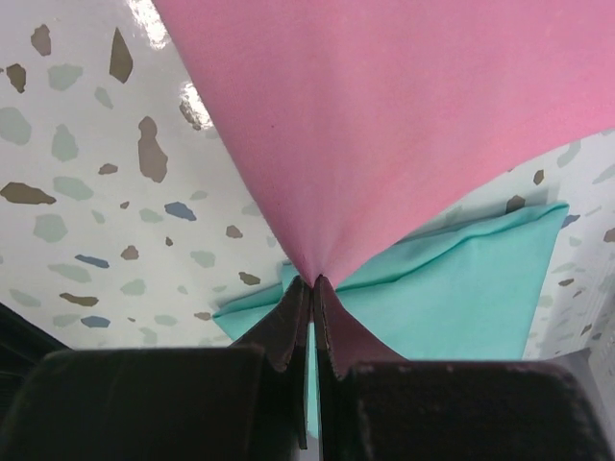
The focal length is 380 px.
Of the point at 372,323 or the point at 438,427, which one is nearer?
the point at 438,427

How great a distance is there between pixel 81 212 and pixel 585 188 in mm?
276

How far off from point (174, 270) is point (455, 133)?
0.542ft

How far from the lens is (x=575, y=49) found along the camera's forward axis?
16.3 cm

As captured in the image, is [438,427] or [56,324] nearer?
[438,427]

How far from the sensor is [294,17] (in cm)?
13.7

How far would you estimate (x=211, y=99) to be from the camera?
152 mm

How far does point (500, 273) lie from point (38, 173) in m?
0.253

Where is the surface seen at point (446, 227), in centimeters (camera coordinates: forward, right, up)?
(22.4, 7.8, 0.6)

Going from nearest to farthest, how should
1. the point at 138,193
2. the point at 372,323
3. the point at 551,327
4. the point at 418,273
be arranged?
the point at 138,193, the point at 418,273, the point at 372,323, the point at 551,327

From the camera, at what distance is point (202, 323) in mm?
248

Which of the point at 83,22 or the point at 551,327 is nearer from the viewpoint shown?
the point at 83,22

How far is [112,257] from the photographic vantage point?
0.199 meters

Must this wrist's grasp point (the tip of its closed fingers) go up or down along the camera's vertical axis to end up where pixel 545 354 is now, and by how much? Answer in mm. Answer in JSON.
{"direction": "down", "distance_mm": 100}

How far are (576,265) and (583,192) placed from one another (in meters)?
0.076

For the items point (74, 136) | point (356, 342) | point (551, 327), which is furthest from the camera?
point (551, 327)

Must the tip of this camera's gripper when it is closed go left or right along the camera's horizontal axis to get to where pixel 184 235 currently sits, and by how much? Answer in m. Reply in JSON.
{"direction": "left", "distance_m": 0.067}

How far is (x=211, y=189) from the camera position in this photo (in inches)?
7.11

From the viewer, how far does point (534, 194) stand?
219 millimetres

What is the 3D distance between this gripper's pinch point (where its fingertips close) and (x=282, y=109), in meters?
0.073

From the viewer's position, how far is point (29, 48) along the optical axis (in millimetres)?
130

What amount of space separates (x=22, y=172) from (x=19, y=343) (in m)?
0.127

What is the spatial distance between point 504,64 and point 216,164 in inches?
5.28

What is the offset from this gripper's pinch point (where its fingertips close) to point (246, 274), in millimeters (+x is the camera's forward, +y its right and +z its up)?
(75, -39, -4)

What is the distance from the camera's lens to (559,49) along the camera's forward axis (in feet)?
0.532

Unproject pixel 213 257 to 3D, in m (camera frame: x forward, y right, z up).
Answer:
(0.211, -0.056, -0.012)

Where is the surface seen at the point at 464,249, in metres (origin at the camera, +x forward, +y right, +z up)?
(0.214, 0.085, -0.007)
